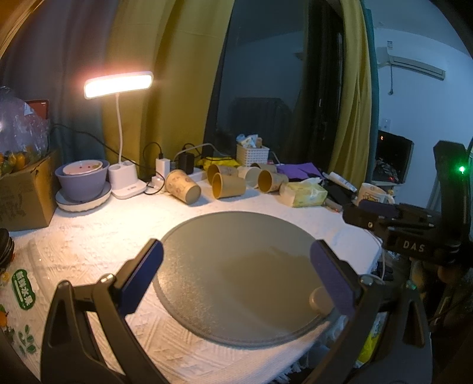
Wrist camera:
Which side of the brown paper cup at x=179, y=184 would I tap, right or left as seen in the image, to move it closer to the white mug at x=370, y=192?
left

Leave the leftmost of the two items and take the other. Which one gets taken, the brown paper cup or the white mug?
the white mug

